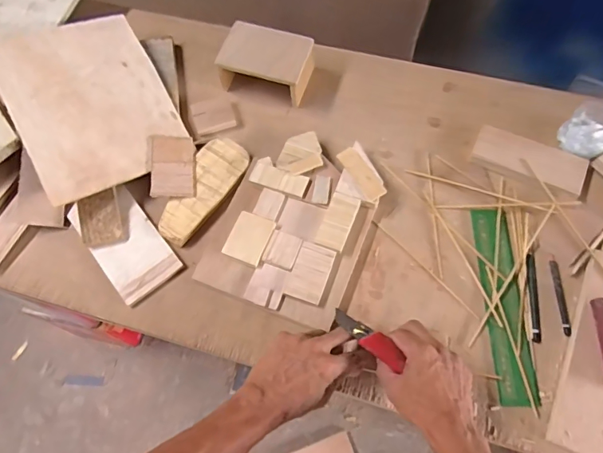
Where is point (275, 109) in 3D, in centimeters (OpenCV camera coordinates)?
(-4.1, -18.3, 69.5)

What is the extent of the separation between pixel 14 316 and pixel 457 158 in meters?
1.38

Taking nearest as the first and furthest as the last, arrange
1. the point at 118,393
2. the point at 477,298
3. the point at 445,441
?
the point at 445,441 → the point at 477,298 → the point at 118,393

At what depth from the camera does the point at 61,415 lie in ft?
4.11

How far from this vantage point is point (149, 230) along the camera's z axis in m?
0.61

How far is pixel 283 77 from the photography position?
0.66 m

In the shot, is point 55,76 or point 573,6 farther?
point 573,6

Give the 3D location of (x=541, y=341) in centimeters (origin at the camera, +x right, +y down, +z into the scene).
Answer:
(29.8, 14.3, 55.0)

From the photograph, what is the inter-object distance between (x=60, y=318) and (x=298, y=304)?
0.74 metres

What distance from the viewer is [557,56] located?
96.7 centimetres

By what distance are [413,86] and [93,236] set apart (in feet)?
1.73

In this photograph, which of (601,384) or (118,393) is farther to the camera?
(118,393)

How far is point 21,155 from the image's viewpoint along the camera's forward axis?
0.60 m

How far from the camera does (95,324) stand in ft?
3.50

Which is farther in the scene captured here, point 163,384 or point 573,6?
point 163,384

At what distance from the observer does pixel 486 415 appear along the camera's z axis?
519mm

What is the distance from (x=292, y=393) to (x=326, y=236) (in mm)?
206

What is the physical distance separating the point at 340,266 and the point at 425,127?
26.0 centimetres

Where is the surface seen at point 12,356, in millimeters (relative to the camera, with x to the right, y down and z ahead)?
(-852, 384, 1308)

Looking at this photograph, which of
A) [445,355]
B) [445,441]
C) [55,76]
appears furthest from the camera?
[55,76]

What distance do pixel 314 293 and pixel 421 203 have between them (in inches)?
8.02

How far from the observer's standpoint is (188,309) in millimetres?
584

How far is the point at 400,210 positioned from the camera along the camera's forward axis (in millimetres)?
625
